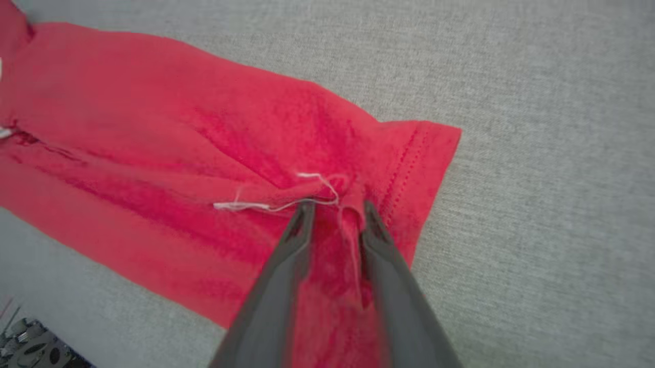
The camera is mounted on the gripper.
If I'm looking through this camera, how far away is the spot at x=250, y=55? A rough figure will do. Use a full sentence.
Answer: The spot at x=250, y=55 appears at a camera distance of 15 centimeters.
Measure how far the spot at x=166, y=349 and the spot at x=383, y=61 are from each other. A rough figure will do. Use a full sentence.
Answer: The spot at x=166, y=349 and the spot at x=383, y=61 sit about 20 centimeters from each other.
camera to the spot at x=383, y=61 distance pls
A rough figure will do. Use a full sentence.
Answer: The depth of the spot at x=383, y=61 is 13 centimeters.
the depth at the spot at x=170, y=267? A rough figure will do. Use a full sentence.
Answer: The range from the camera to the spot at x=170, y=267 is 13 centimeters.
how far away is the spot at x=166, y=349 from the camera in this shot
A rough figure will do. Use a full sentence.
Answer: From where the picture was taken, the spot at x=166, y=349 is about 14 centimeters away.
